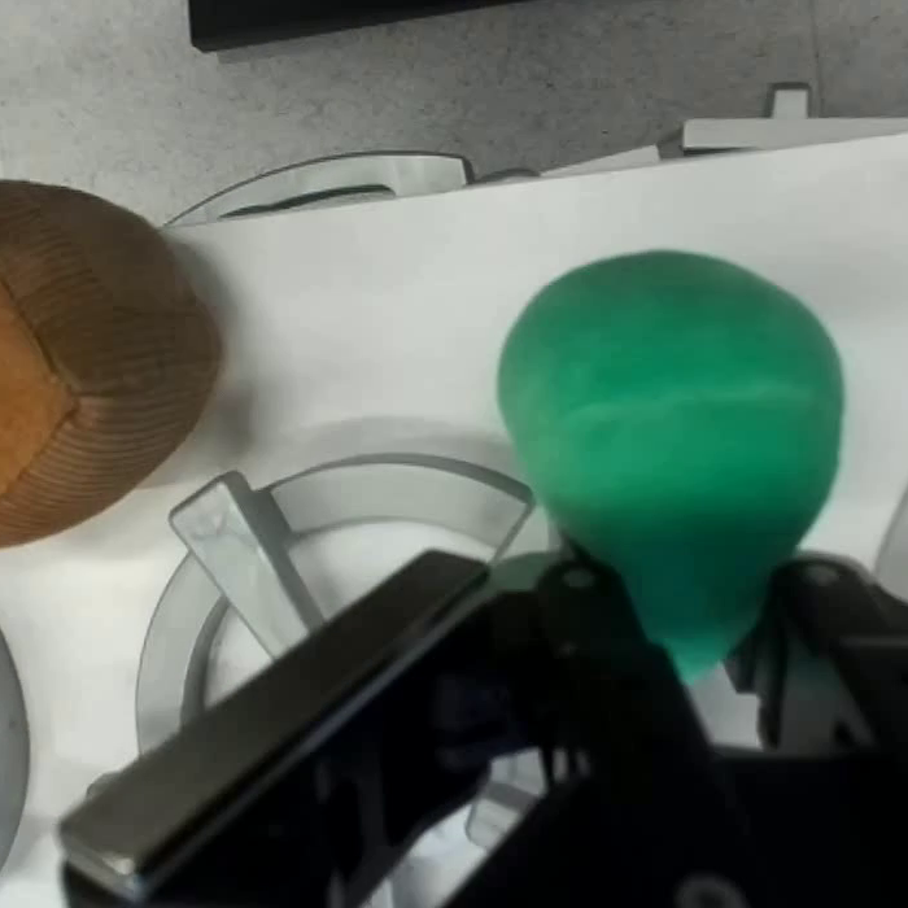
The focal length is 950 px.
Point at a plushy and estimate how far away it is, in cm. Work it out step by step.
Location: (675, 417)
Opposite edges: (562, 533), (819, 319)
Size in pixels = √((819 − 562)² + (533 − 319)²) = 334 px
Actual size ≈ 4.9 cm
Distance from the camera = focal length × actual size ÷ size in pixels = 950 × 4.9 ÷ 334 = 13.9 cm
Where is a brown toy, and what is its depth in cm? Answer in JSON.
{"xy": [7, 350], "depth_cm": 18.4}
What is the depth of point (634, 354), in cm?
13.3
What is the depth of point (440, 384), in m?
0.231
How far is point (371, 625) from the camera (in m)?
0.116
